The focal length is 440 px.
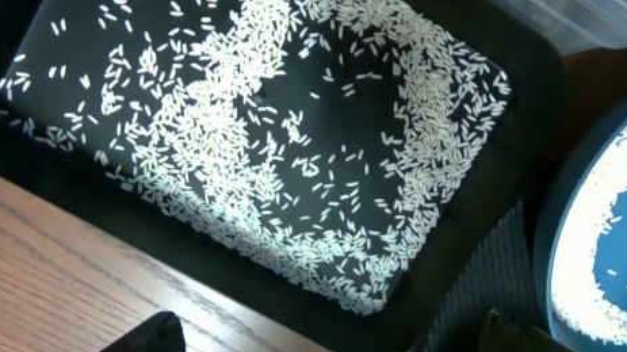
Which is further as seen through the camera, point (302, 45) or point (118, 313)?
point (118, 313)

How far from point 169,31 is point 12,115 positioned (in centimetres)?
9.8

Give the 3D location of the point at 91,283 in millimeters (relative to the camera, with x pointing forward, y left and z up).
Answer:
(261, 129, -63)

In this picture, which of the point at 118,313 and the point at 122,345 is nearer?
the point at 122,345

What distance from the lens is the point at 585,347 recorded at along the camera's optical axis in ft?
0.828

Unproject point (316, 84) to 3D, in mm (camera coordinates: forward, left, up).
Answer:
(245, -2, 51)

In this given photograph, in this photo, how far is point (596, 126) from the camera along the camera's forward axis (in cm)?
21.5

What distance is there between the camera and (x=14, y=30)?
0.238 m

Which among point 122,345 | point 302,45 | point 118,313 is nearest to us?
point 122,345

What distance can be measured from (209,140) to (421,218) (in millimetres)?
129

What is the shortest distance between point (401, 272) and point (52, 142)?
21.1 centimetres

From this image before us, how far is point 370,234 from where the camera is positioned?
255 mm

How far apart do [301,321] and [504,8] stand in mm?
191

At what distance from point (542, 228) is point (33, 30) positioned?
11.44 inches

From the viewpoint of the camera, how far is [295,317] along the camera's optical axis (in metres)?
0.240

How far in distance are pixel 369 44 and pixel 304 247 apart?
12.1 cm

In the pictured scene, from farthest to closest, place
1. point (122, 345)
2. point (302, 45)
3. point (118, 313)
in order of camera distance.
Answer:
point (118, 313)
point (302, 45)
point (122, 345)

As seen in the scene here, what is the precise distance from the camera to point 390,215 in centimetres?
25.4

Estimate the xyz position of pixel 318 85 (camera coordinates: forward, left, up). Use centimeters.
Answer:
(24.5, -0.3, 5.0)

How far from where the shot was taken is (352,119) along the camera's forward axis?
248 mm

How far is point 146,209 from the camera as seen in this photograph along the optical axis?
25.2cm

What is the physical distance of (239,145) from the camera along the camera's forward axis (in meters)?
0.249
